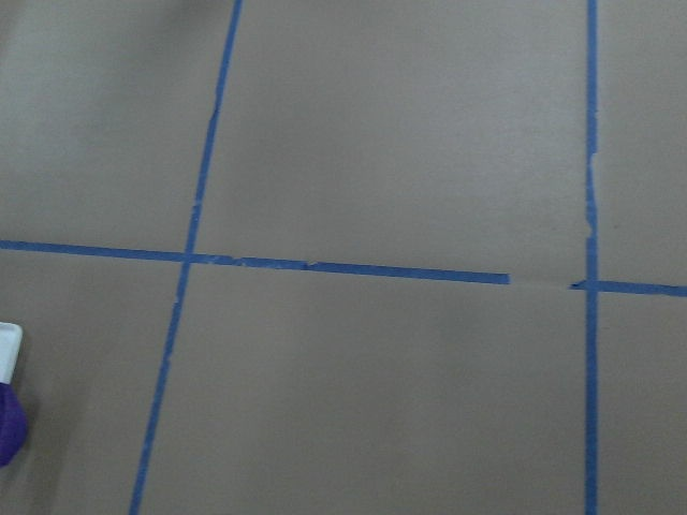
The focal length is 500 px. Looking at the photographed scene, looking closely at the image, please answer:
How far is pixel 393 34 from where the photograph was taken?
556mm

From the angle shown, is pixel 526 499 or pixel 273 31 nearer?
pixel 526 499

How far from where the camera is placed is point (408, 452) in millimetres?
436

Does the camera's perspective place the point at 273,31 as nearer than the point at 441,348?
No

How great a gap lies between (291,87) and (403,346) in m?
0.311

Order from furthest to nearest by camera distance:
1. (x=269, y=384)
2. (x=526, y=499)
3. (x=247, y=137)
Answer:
(x=247, y=137) > (x=269, y=384) > (x=526, y=499)

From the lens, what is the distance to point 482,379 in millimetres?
443

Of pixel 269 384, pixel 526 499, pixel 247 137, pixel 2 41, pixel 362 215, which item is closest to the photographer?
pixel 526 499

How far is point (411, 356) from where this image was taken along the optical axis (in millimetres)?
458

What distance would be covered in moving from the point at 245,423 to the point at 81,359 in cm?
18.9

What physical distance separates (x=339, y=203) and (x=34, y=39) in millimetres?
473

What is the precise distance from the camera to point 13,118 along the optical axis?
60.8 centimetres

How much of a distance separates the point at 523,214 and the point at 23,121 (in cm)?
59.2

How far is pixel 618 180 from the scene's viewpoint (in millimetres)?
473

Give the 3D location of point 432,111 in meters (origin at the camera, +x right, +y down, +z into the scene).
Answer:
(0.092, -0.153, 0.523)

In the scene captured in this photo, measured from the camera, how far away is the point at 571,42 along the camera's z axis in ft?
1.705

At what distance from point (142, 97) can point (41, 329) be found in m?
0.285

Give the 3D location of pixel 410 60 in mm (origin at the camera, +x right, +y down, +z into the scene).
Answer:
(72, -214, 544)

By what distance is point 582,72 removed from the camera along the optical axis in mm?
509

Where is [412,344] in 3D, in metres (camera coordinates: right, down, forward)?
(0.063, 0.083, 0.461)

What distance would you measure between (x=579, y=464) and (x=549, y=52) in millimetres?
403

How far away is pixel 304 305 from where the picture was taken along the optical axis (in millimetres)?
487
